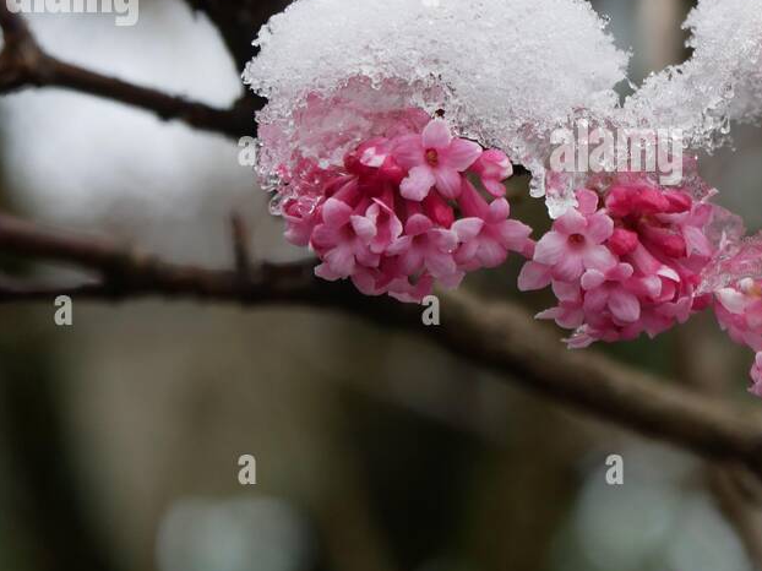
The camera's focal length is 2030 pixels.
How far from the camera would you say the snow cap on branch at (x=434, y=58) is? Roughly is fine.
Approx. 365 millimeters

